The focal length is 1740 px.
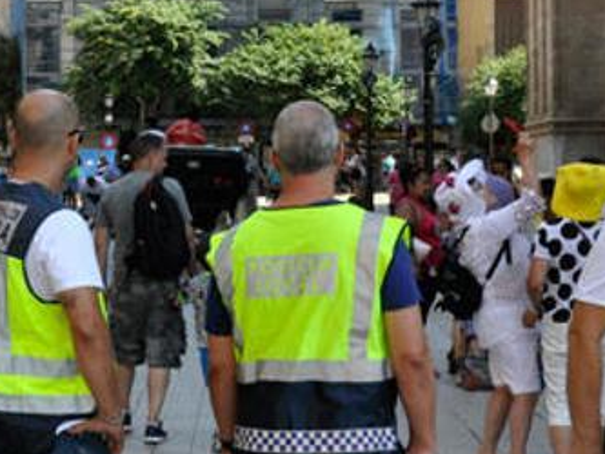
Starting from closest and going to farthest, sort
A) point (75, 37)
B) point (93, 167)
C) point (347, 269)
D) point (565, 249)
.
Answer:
point (347, 269) < point (565, 249) < point (93, 167) < point (75, 37)

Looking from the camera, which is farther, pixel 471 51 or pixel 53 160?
pixel 471 51

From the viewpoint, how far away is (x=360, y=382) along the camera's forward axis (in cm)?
444

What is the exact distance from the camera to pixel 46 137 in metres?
4.77

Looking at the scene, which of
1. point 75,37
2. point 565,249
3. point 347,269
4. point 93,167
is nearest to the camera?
point 347,269

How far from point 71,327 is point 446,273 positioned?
547 cm

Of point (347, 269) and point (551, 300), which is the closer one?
point (347, 269)

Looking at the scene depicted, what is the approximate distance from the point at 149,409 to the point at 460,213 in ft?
15.6

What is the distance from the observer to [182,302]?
988 cm

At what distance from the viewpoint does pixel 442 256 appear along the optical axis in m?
10.6

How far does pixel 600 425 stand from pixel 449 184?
10.6 metres

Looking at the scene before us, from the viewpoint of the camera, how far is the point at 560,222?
8.52 m

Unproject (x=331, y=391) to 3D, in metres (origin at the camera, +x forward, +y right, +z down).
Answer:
(4.43, 0.07, 0.42)

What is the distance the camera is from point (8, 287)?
4.66 metres

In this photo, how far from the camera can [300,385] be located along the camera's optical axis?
444cm

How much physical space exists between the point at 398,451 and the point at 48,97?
1370 mm

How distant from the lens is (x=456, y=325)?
13.6m

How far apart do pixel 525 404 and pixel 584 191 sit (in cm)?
132

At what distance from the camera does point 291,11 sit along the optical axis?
203ft

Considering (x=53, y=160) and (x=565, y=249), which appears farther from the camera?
(x=565, y=249)

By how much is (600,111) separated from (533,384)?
20317mm

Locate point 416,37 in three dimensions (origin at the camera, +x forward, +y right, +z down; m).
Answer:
(62.71, 4.06, -6.78)

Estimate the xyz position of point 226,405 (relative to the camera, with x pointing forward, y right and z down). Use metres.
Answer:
(4.62, -0.20, 0.47)
